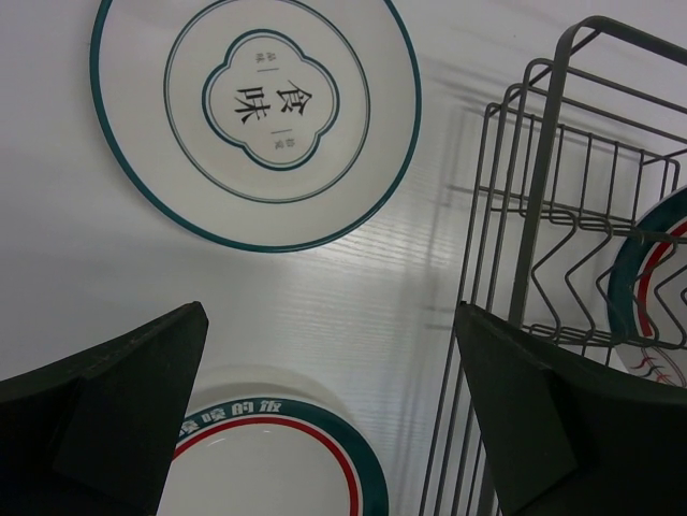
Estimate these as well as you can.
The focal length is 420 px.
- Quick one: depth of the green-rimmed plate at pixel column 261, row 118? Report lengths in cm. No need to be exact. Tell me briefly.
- 27 centimeters or so.
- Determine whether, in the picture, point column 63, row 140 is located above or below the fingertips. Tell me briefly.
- Point column 63, row 140 appears above the fingertips in the picture.
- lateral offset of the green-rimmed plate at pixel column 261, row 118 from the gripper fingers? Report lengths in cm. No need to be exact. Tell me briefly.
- Best guess: 5 centimeters left.
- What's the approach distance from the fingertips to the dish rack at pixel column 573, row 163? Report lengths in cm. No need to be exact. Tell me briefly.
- Around 21 centimeters to go.
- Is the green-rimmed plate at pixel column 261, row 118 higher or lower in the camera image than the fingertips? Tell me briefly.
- In the camera image, the green-rimmed plate at pixel column 261, row 118 appears higher than the fingertips.
